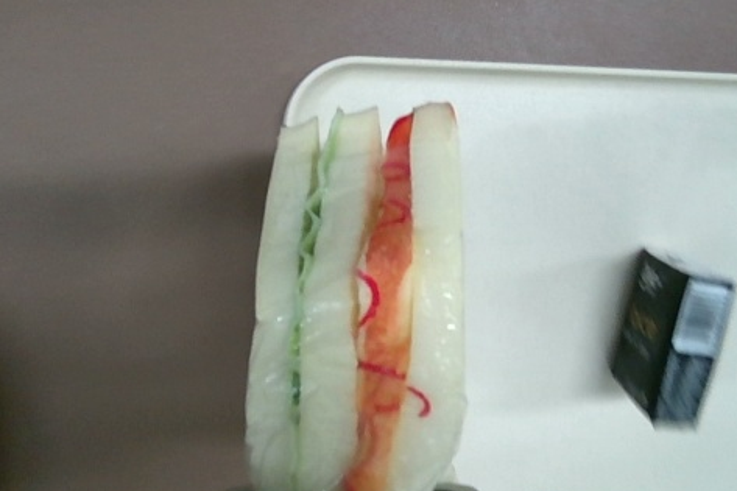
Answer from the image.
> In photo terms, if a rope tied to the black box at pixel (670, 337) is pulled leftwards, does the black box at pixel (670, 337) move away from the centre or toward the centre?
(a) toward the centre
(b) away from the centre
(a) toward the centre
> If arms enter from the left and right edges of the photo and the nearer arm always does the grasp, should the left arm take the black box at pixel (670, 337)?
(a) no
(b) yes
(a) no
